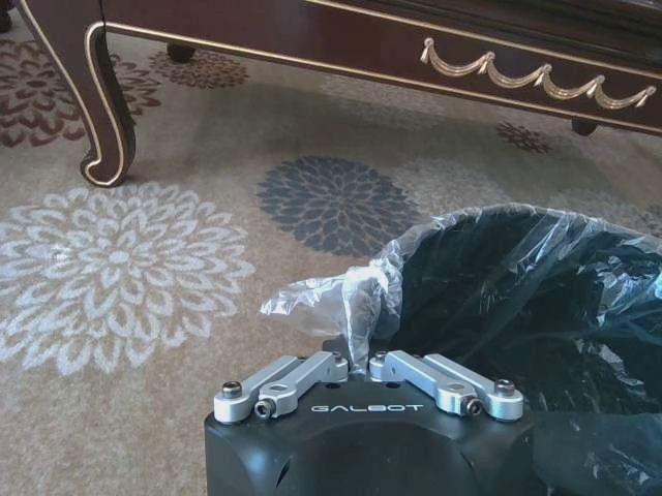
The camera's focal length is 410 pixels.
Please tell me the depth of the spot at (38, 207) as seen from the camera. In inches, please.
It's 29.3 inches away.
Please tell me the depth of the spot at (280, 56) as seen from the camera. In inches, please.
It's 26.3 inches away.
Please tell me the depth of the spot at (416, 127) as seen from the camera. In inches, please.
It's 52.3 inches away.
